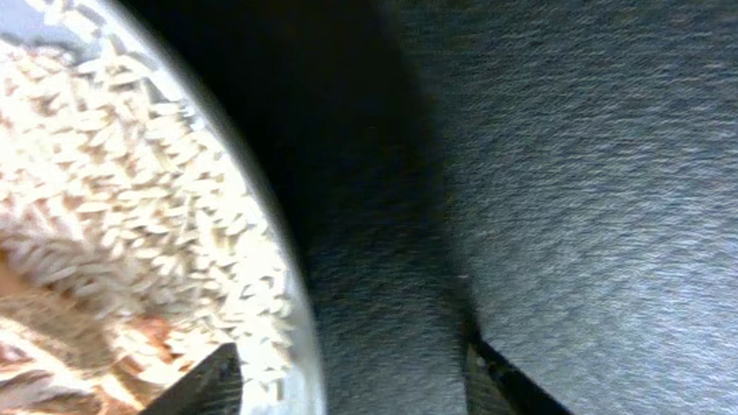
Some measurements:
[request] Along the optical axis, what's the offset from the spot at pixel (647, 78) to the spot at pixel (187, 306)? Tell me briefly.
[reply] Approximately 24 mm.
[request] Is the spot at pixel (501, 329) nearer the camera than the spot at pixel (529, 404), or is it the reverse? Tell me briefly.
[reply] The spot at pixel (529, 404) sits closer.
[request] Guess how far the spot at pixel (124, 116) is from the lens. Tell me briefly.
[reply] Around 83 mm.
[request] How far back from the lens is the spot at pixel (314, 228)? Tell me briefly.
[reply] About 93 mm.
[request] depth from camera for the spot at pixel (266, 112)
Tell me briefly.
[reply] I'd say 85 mm.
